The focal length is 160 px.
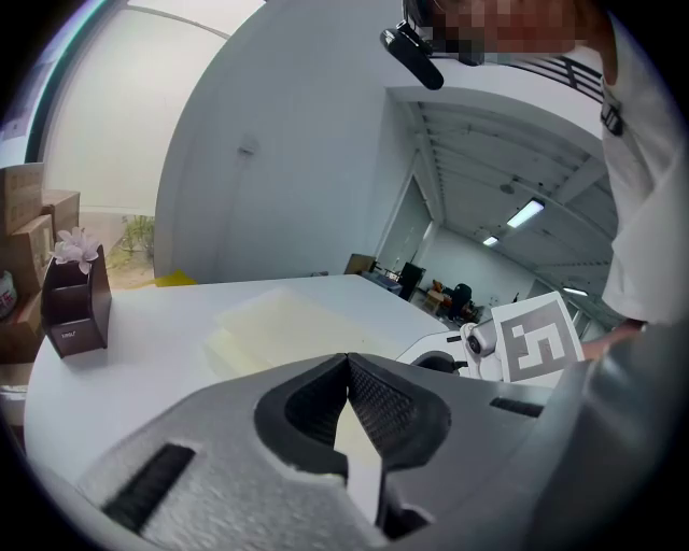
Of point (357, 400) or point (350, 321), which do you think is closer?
point (357, 400)

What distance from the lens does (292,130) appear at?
2.446 feet

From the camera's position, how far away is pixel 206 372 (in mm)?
180

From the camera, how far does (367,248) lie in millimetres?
2119

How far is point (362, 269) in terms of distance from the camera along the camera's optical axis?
7.239 ft

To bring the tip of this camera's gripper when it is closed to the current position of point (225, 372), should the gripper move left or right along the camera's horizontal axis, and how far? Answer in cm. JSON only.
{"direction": "left", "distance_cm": 19.3}

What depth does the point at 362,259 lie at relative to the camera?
6.867ft

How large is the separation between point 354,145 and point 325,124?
13.53 inches

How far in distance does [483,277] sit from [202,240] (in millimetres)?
5795

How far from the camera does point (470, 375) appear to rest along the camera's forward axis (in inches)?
4.52

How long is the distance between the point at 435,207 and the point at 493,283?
2832 mm

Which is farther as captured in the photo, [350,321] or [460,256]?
[460,256]

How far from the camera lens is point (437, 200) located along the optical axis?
3473 mm

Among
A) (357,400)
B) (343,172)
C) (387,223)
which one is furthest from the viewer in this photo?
(387,223)

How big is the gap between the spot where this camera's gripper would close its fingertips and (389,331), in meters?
0.456

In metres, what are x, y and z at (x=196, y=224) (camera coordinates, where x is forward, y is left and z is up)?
(0.630, 0.739, 0.250)

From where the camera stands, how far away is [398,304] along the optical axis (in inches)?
31.03

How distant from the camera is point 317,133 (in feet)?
2.828

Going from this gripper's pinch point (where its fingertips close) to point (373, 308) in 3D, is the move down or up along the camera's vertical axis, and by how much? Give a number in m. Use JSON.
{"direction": "down", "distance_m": 0.085}

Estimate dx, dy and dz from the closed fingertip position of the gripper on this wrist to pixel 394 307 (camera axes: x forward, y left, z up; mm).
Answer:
(627, -229, -103)

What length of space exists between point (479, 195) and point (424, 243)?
222.9 cm

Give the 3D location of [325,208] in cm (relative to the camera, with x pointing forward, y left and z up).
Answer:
(125.9, 15.0, 53.4)

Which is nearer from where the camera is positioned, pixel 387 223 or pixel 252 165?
pixel 252 165

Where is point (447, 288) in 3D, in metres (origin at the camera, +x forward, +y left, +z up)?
(4.367, -3.070, -0.444)

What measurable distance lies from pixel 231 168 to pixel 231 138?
15.3cm

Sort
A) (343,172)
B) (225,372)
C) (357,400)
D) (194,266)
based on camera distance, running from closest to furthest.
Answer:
1. (357,400)
2. (225,372)
3. (194,266)
4. (343,172)

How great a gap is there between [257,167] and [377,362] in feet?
3.375
